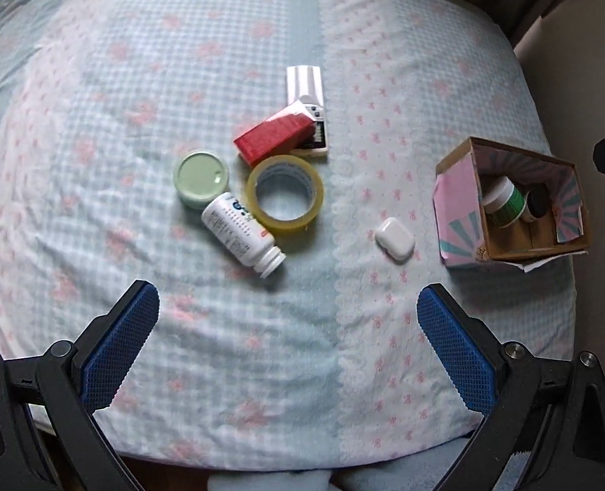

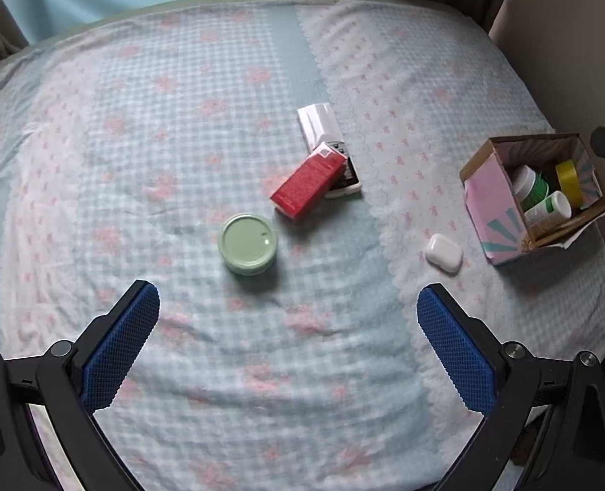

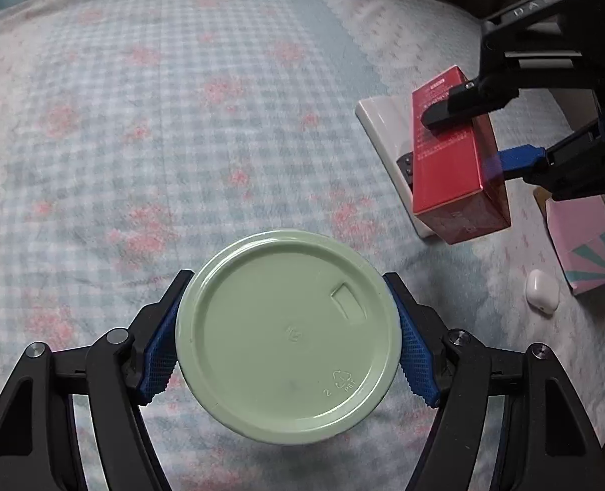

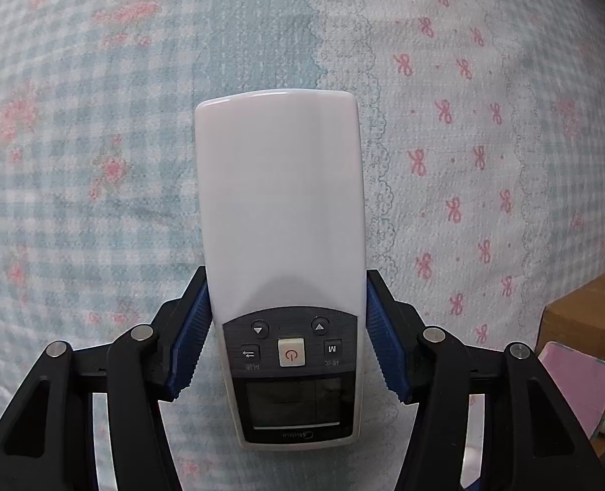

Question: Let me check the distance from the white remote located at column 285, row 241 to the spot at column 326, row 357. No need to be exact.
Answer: 47 millimeters

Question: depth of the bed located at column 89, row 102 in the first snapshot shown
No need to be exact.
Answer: 365 millimeters

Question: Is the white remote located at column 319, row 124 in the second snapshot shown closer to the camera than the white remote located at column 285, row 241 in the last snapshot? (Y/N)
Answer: N

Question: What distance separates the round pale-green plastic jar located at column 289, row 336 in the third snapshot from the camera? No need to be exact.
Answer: 88 millimeters

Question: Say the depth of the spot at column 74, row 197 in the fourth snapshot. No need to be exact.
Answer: 137 millimeters

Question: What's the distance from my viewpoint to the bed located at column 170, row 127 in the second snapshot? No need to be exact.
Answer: 425 millimeters

